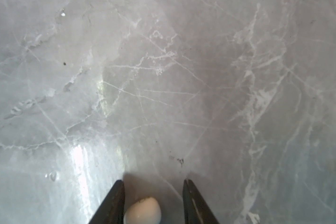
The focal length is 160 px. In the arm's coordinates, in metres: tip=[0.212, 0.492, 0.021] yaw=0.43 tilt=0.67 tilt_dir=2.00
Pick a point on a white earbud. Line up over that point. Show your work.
White earbud: pixel (142, 212)
Where the gripper would land: (152, 185)
Gap right in the picture ≈ -0.006 m
Gap up in the picture ≈ -0.010 m
Picture right, in the arm's axes = (cos(yaw), sin(yaw)) = (cos(0.43), sin(0.43)) = (0.909, 0.417)
Picture up, in the arm's axes = (-sin(yaw), cos(yaw)) = (-0.417, 0.909)
Move = gap right * picture right + gap up * picture up = -0.006 * (0.909, 0.417) + (-0.010) * (-0.417, 0.909) = (-0.001, -0.012) m
New position = tip + move = (0.212, 0.492) + (-0.001, -0.012) = (0.211, 0.480) m
Length of the move = sqrt((-0.001)^2 + (-0.012)^2) = 0.012 m
Lined up already (within 0.02 m)? 0.012 < 0.02, so yes
